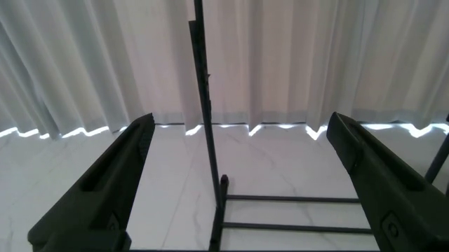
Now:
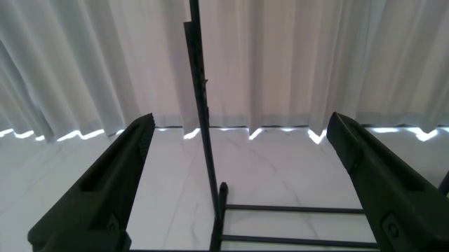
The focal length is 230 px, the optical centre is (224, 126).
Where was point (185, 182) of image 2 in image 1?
[187, 175]
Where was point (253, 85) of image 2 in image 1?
[253, 83]
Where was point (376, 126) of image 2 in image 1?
[371, 122]
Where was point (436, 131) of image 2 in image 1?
[429, 128]
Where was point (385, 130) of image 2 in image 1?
[380, 127]
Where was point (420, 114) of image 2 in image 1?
[413, 111]
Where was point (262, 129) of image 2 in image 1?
[261, 126]
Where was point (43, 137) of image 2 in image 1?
[47, 135]
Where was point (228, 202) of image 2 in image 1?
[229, 193]
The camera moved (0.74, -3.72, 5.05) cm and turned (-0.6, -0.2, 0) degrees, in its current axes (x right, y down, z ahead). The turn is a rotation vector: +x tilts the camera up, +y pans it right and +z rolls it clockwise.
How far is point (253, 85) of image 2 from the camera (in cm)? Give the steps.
Same point in image 1: (253, 83)
Lens distortion: small
With the camera's turn undone = (253, 83) rotated by (0.6, 0.2, 0) degrees = (254, 80)
Shift in y = 80 - 85 = -5 px, too small to triangulate
Estimated depth ≈ 131.3 cm
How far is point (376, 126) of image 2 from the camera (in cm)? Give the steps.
Same point in image 1: (371, 122)
Lens distortion: small
With the camera's turn undone = (371, 122) rotated by (0.6, 0.2, 0) degrees = (372, 120)
Shift in y = 120 - 126 = -6 px, too small to triangulate
Estimated depth ≈ 141.4 cm
